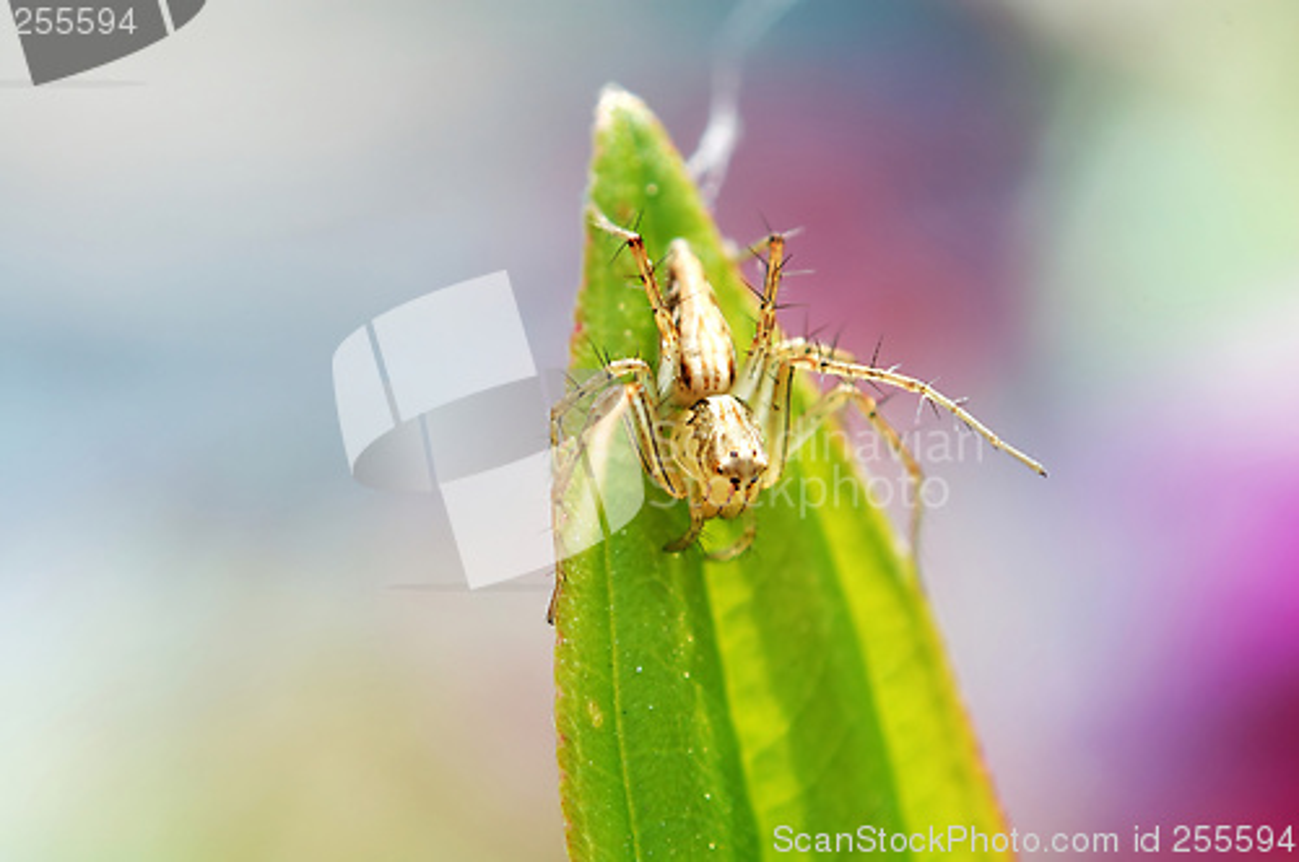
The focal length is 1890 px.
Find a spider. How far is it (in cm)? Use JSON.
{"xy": [728, 401], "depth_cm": 6.5}
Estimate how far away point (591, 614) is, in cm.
5.3
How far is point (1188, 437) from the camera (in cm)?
8.1
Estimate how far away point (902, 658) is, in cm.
5.8
